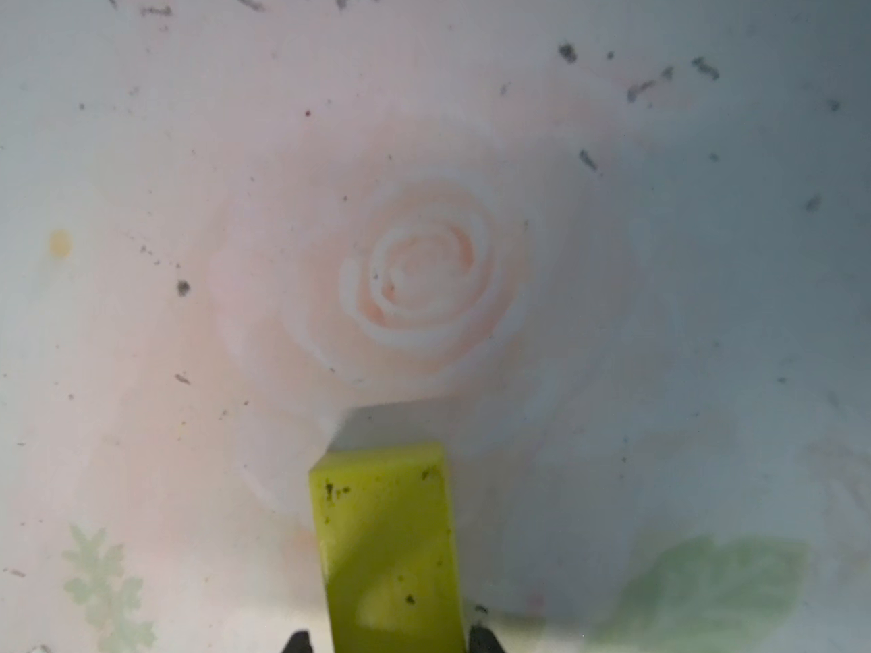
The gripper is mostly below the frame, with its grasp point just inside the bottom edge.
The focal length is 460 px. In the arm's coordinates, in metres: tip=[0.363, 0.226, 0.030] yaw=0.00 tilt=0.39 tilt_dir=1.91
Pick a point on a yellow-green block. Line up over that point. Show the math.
Yellow-green block: pixel (385, 531)
Where the gripper would land: (377, 643)
Offset right in the picture ≈ 0.002 m
Offset up in the picture ≈ 0.025 m
Picture right, in the arm's axes = (cos(yaw), sin(yaw)) = (cos(0.00), sin(0.00)) = (1.000, 0.000)
Picture up, in the arm's axes = (-sin(yaw), cos(yaw)) = (0.000, 1.000)
Move = offset right * picture right + offset up * picture up = 0.002 * (1.000, 0.000) + 0.025 * (0.000, 1.000) = (0.002, 0.025) m
New position = tip + move = (0.363, 0.226) + (0.002, 0.025) = (0.365, 0.251) m
Distance to move = sqrt(0.002^2 + 0.025^2) = 0.025 m
Lined up already (within 0.02 m)? 0.025 >= 0.02, so no
